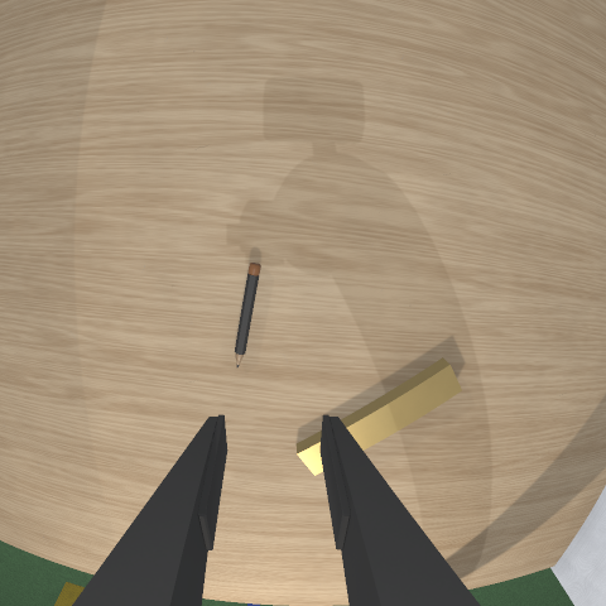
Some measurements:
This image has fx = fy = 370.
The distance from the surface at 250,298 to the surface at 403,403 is 16 centimeters.
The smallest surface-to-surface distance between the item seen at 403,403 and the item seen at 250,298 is 10 centimeters.
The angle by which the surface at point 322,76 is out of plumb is 90°.
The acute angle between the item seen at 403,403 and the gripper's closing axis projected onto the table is 33°.
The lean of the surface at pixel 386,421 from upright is 90°.
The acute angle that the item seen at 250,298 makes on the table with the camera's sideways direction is 78°.
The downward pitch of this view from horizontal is 76°.
